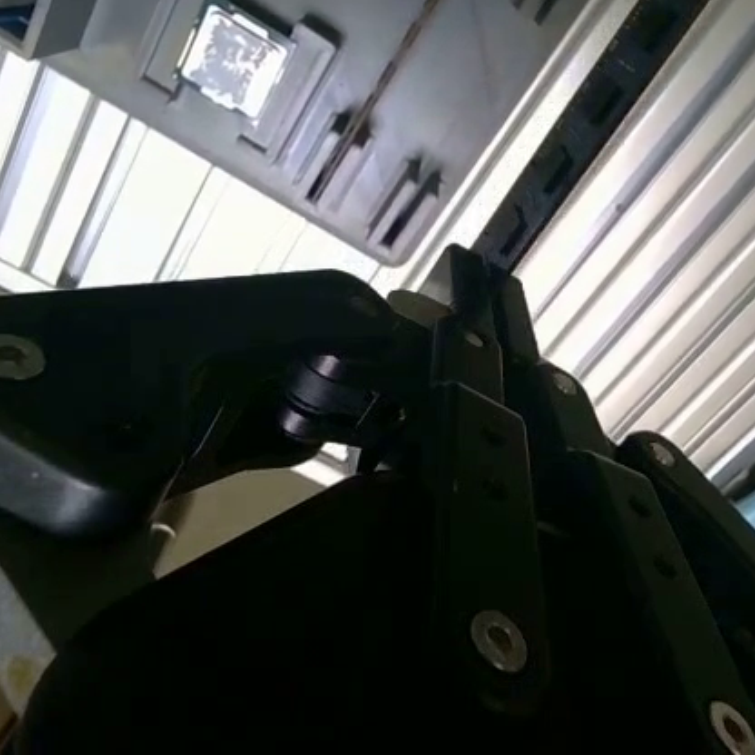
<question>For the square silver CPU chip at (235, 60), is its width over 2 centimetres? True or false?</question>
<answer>True</answer>
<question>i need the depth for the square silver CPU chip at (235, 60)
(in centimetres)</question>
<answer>27.6 centimetres</answer>
